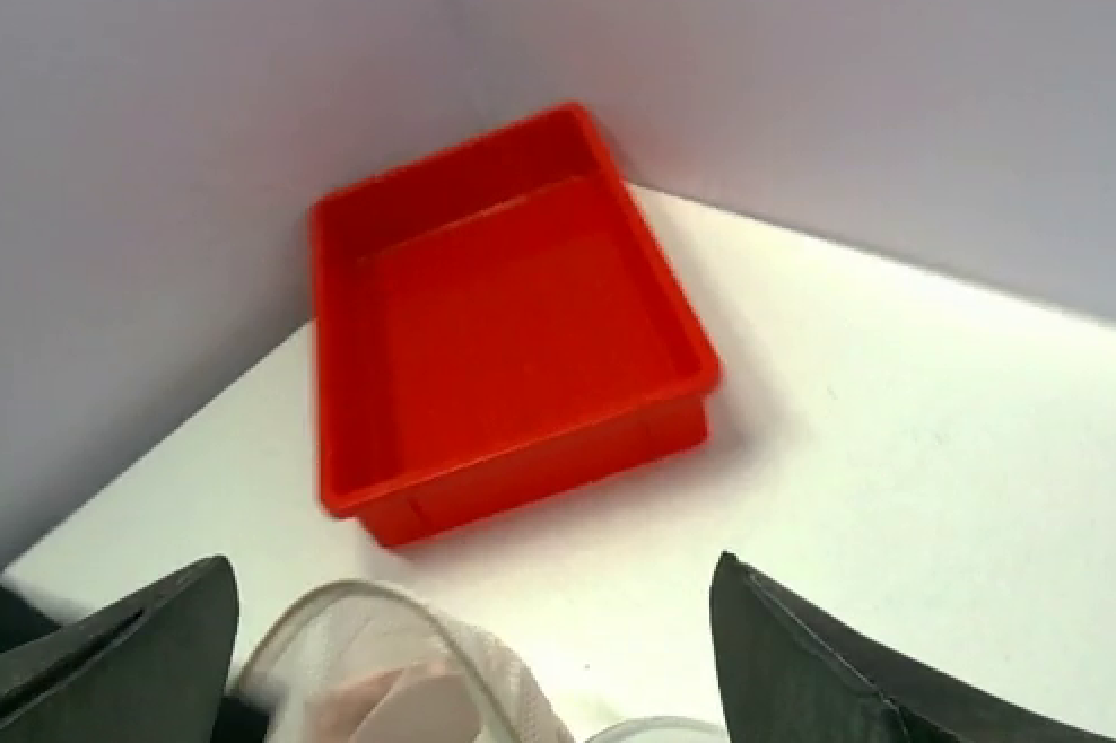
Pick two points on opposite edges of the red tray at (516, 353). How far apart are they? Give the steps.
Real size ≈ 28.6 cm
Edges: (317, 386), (664, 262)
Size in the image = √((664 - 317)² + (386 - 262)²) = 368 px
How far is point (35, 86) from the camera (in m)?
0.70
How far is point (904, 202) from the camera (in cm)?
66.9
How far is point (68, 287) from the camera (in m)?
0.78
